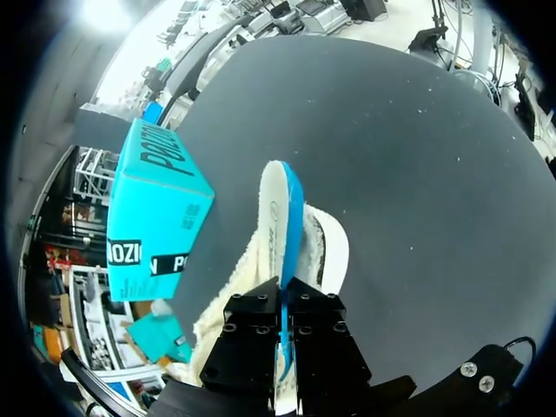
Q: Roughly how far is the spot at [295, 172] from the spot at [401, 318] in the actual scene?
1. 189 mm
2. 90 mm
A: 1.
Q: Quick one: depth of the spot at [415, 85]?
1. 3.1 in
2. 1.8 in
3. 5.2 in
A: 3.
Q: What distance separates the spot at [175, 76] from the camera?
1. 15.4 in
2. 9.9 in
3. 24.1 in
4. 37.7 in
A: 4.
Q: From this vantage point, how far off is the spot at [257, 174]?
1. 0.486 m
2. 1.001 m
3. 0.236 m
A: 3.
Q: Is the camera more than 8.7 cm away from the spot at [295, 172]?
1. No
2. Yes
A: 2.
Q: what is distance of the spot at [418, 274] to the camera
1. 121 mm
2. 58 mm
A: 1.
